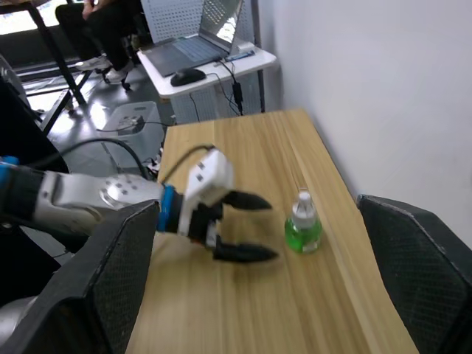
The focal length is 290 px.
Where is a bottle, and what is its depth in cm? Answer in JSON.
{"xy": [302, 226], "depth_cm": 32.7}
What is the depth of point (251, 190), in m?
0.43
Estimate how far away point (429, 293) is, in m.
0.07
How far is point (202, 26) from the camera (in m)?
1.14
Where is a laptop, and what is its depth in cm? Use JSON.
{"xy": [199, 44], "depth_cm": 110.7}
